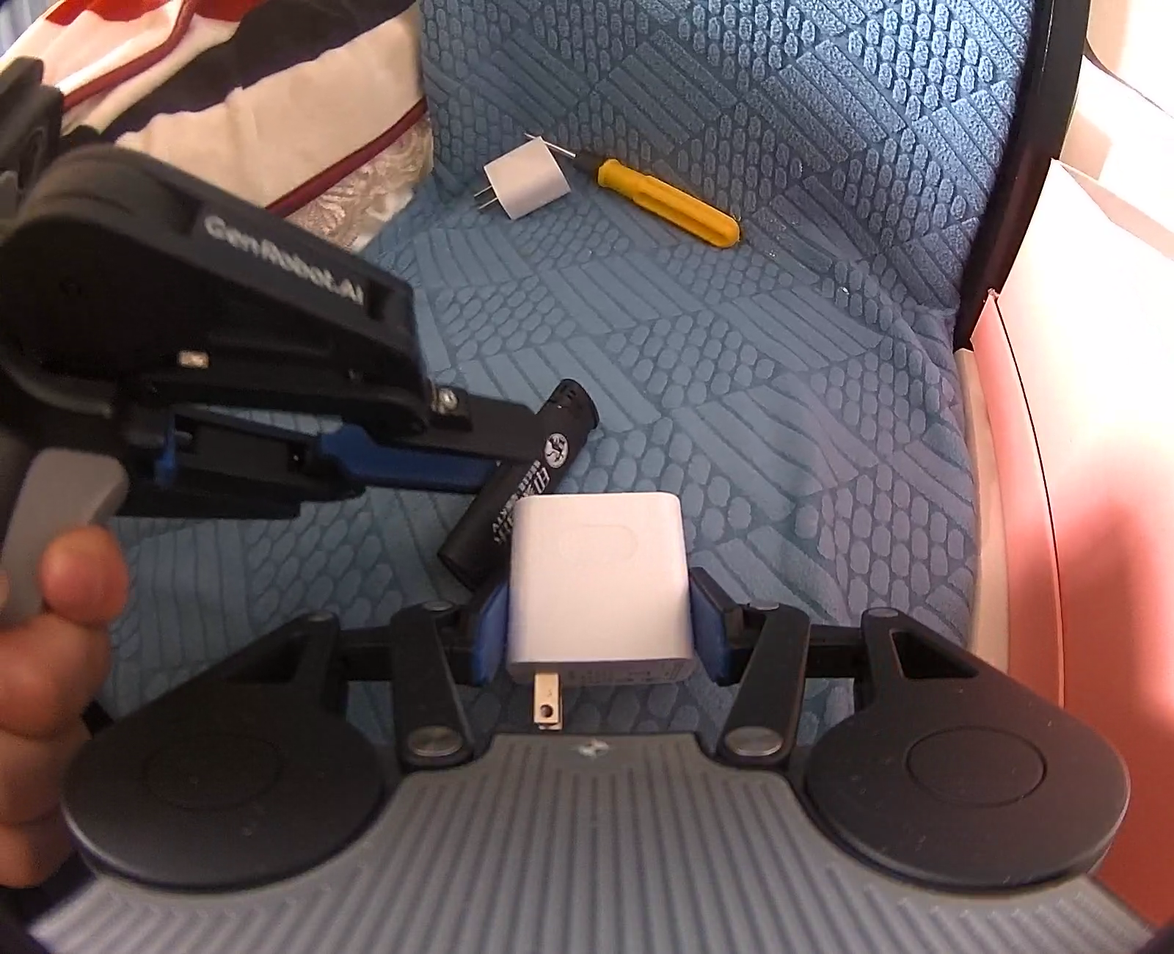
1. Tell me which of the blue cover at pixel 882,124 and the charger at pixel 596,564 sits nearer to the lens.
It looks like the charger is nearer.
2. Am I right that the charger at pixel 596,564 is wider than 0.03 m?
Yes.
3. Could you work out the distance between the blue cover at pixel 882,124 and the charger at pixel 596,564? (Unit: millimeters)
That's roughly 250 mm.
